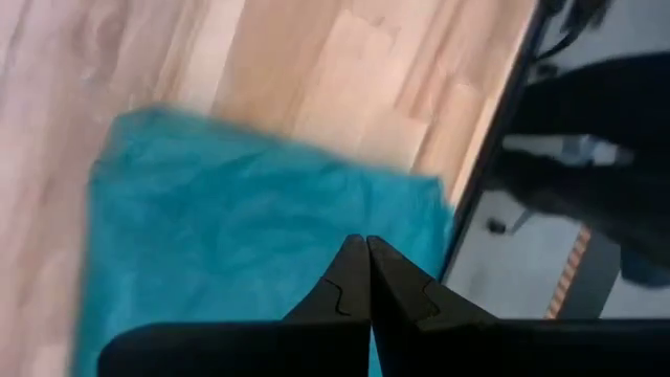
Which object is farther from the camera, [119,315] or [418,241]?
[418,241]

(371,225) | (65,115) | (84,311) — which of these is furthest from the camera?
(371,225)

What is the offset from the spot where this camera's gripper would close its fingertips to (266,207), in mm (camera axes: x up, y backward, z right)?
(9, -87, -51)

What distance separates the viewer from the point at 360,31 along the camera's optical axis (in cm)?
19.4

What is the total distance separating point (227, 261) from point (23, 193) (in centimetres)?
9.7

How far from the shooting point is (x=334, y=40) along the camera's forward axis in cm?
18.9

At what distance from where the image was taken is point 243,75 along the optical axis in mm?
175

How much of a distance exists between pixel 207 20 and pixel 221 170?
0.07 m

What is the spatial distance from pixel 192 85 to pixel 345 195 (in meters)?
0.11

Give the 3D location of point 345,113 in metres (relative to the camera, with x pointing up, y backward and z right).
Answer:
(0.046, -0.203, 0.005)

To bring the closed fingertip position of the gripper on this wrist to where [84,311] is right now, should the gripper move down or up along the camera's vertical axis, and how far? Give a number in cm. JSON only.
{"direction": "down", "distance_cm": 4.2}

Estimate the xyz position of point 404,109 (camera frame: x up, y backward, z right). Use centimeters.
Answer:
(5.3, -21.9, 4.3)

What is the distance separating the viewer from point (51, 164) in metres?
0.15

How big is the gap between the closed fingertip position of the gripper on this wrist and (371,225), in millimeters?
118

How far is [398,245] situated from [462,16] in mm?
158

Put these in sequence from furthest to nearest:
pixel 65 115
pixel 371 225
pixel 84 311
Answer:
pixel 371 225 > pixel 84 311 > pixel 65 115

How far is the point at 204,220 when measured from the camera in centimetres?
18.3

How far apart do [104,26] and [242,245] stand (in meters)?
0.12

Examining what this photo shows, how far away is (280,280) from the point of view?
8.34 inches

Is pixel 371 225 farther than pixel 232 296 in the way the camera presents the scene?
Yes

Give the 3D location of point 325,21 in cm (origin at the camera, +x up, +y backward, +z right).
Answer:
(9.3, -18.5, -0.7)

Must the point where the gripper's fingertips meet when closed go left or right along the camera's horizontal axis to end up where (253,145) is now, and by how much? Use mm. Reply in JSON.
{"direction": "left", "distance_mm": 56}

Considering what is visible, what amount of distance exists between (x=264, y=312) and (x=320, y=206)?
7.5 cm

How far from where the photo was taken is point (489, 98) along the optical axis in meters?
0.24

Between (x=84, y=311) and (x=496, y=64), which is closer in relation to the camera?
(x=84, y=311)

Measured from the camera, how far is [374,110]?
0.689 ft

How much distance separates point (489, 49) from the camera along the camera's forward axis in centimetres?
23.4
